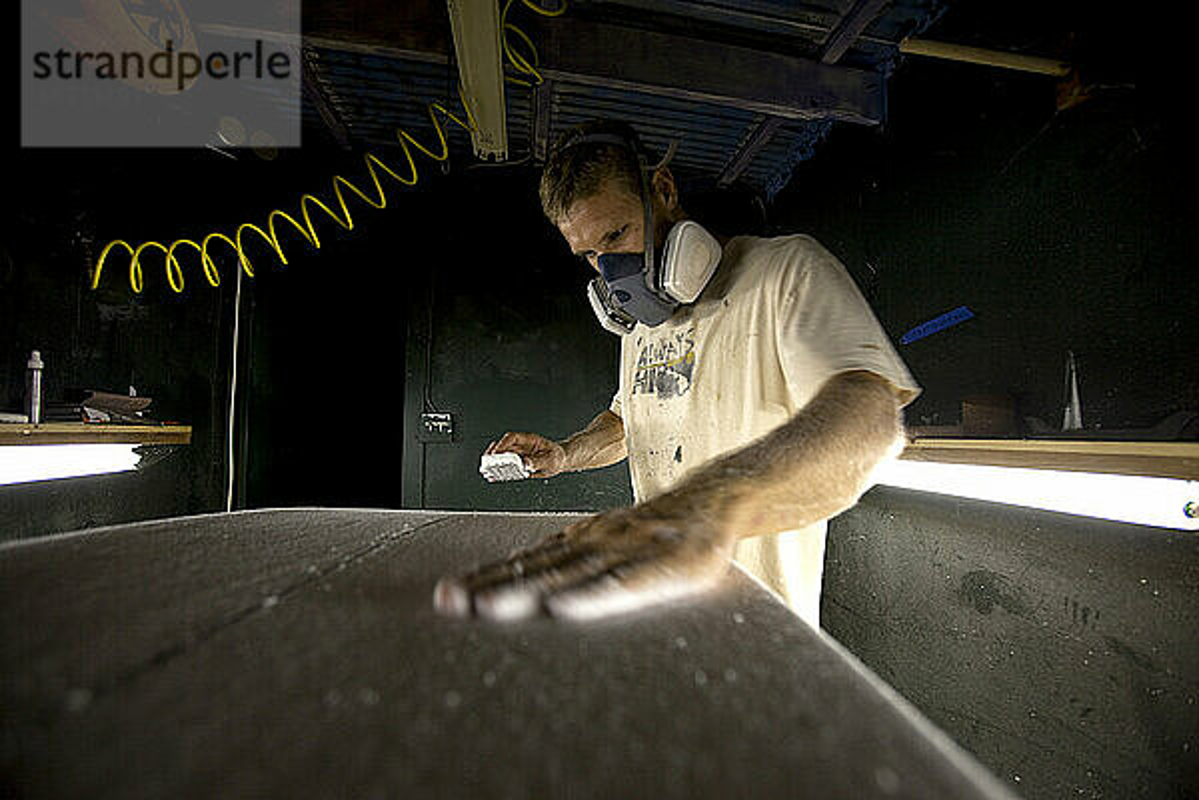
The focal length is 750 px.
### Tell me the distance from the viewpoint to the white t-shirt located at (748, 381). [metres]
1.17 metres.

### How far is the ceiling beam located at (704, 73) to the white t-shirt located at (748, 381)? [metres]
1.25 metres.

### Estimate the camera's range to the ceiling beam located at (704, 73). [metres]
2.07 metres.

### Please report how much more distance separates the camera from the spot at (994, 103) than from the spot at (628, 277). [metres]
0.41 metres.

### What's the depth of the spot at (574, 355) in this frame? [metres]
3.00 metres.

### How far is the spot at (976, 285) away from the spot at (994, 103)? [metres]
0.41 metres.

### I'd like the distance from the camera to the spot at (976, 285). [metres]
1.73 metres.

